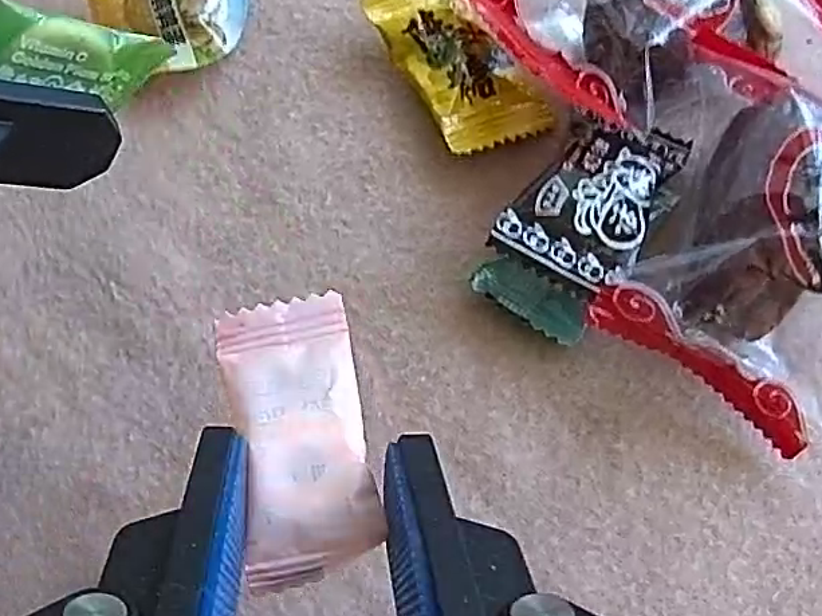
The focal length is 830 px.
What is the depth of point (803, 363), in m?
0.156
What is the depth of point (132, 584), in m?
0.091
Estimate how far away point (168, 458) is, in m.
0.170
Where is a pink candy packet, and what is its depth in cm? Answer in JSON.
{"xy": [302, 442], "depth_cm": 12.5}
